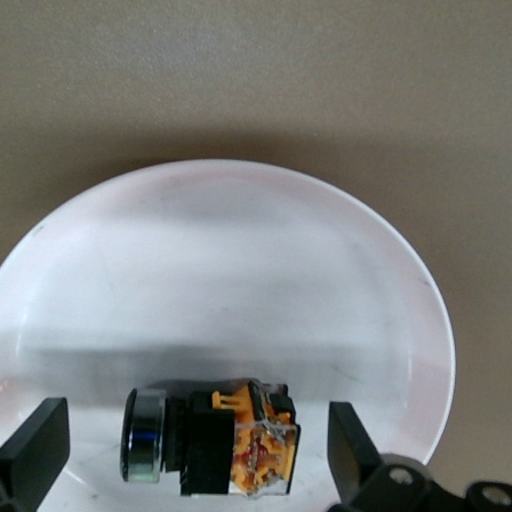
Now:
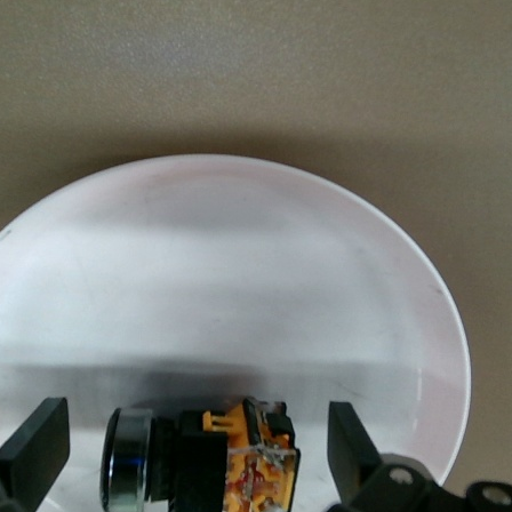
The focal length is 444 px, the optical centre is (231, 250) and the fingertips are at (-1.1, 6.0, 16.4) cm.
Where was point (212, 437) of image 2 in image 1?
[220, 414]
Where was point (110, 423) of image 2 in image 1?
[128, 401]
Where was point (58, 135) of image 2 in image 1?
[83, 140]
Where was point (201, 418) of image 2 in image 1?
[211, 398]
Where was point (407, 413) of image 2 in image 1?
[398, 394]
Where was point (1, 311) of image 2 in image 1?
[30, 299]
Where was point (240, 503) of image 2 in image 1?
[246, 474]
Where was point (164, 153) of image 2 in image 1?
[178, 158]
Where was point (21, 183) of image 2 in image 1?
[49, 183]
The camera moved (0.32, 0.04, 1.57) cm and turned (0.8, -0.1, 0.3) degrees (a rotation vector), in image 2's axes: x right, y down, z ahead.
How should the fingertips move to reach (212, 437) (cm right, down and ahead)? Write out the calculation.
Same point in image 1: (220, 414)
Lens distortion: small
Without the rotation = (220, 414) rotated by (-0.8, 0.1, -0.3) degrees = (222, 421)
Disparity in y = 421 - 437 = -16 px
Pixels from centre = 421 - 250 = 171 px
Depth = (focal length · move down - pixels from centre · move ahead) / disparity = (444 · 0.04 - 171 · 1.57) / (-16) = (17.76 - 268.47) / (-16) = -250.71 / (-16) = 15.7 cm
Right of the camera = (x - centre x) · depth / focal length = (212 - 231) · 15.7 / 444 = -0.7 cm
Down from the camera = (y - centre y) · depth / focal length = (437 - 250) · 15.7 / 444 = 6.6 cm
From the fingertips = (right, down, depth) - fingertips = (-0.7, 6.6, 15.7) - (-1.1, 6.0, 16.4) = (0.4, 0.6, -0.7) cm
Would the fingertips close on that exact spot? yes
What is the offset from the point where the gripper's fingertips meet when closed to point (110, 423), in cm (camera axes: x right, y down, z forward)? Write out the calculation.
Same point in image 1: (128, 401)
Lens distortion: small
Without the rotation = (128, 401) rotated by (-0.8, 0.1, -0.3) degrees = (129, 408)
Disparity in x = 129 - 110 = 19 px
Pixels from centre = 129 - 231 = -102 px
Depth = (focal length · move right - pixels from centre · move ahead) / disparity = (444 · 0.32 - (-102) · 1.57) / 19 = (142.08 - (-160.14)) / 19 = 302.22 / 19 = 15.9 cm
Right of the camera = (x - centre x) · depth / focal length = (110 - 231) · 15.9 / 444 = -4.3 cm
Down from the camera = (y - centre y) · depth / focal length = (423 - 250) · 15.9 / 444 = 6.2 cm
From the fingertips = (right, down, depth) - fingertips = (-4.3, 6.2, 15.9) - (-1.1, 6.0, 16.4) = (-3.2, 0.2, -0.5) cm
Would the fingertips close on that exact spot? maybe
